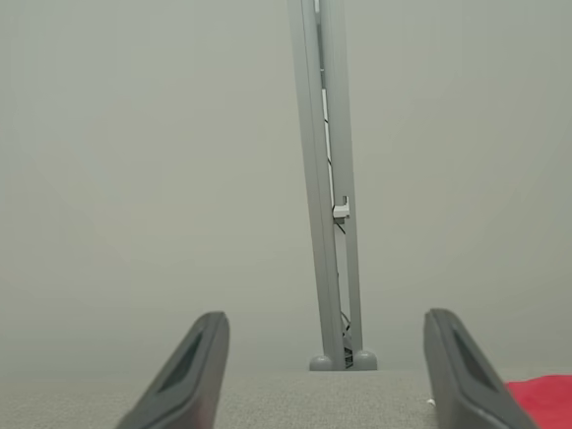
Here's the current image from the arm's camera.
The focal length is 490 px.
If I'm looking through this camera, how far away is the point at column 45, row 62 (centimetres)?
Roughly 76 centimetres from the viewpoint.
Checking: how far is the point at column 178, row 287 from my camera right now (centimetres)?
That's 81 centimetres.
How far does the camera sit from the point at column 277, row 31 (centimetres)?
Depth: 70 centimetres.
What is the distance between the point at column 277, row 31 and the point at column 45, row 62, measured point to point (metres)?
The distance is about 0.35 metres.
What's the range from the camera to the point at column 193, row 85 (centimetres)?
Looks like 74 centimetres.
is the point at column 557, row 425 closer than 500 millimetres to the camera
yes
